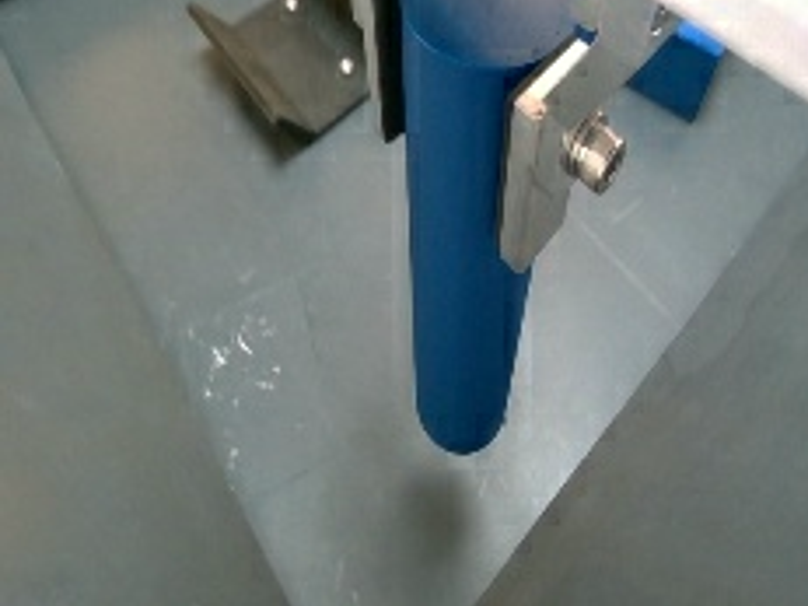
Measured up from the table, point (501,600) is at 1.8 centimetres.
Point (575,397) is 0.0 centimetres above the table.
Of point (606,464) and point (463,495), point (606,464) is higher.
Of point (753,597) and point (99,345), point (99,345) is lower.
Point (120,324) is 2.1 centimetres above the table.
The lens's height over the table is 30.1 centimetres.
